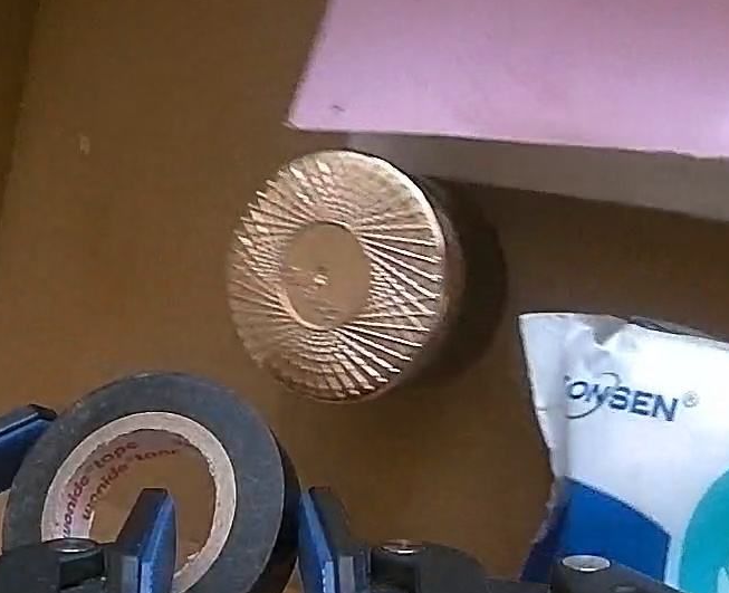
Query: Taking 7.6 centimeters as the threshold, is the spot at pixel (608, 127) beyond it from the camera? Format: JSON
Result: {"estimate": true}
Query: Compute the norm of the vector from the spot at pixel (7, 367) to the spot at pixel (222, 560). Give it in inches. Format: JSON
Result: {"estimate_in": 8}
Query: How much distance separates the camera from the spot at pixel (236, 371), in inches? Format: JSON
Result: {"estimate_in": 9}
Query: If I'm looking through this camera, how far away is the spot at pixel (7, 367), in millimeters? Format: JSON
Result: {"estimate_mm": 298}
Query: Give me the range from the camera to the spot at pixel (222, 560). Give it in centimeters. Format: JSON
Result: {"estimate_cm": 13}
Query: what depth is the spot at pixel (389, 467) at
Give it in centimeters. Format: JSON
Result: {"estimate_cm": 21}
